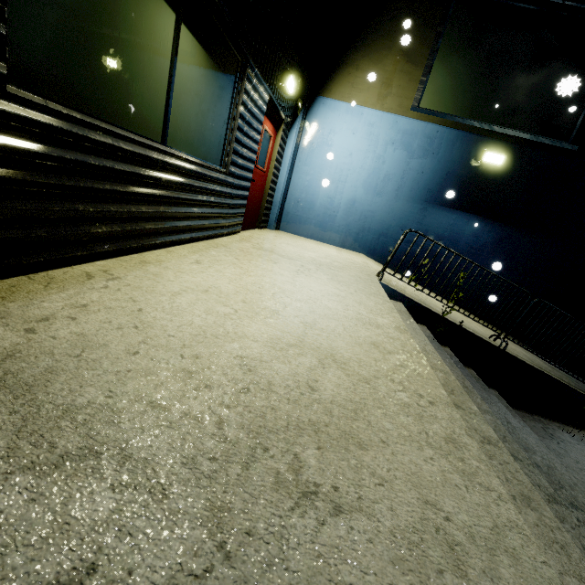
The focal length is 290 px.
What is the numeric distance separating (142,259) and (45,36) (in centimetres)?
157

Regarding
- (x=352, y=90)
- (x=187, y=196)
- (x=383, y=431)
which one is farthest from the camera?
(x=352, y=90)

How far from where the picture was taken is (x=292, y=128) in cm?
727

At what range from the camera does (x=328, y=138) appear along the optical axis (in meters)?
7.66

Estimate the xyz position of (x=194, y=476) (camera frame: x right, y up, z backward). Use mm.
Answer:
(-299, -560, -889)

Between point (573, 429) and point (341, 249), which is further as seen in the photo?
point (341, 249)

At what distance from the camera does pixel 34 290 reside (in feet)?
5.54

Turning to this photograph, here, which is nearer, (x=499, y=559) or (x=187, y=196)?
(x=499, y=559)

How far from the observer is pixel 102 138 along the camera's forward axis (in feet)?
6.86

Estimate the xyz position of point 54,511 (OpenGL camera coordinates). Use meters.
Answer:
(-0.58, -0.54, -0.72)

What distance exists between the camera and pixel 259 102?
4797mm

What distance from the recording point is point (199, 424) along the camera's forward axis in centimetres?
108

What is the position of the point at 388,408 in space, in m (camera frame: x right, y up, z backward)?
(0.49, -0.59, -1.49)

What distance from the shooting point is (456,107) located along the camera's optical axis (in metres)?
7.17

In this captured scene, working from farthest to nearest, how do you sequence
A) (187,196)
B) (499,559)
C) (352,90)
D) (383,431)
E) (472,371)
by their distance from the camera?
(352,90)
(472,371)
(187,196)
(383,431)
(499,559)

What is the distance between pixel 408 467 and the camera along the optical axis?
115 centimetres

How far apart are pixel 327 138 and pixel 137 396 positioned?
804 centimetres

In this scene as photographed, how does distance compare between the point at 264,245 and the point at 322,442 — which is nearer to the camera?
the point at 322,442

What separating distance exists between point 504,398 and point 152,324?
592cm

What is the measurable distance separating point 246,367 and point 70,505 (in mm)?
845

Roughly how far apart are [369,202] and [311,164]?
189cm

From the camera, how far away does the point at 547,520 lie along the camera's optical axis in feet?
4.63

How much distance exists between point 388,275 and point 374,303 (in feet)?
10.7
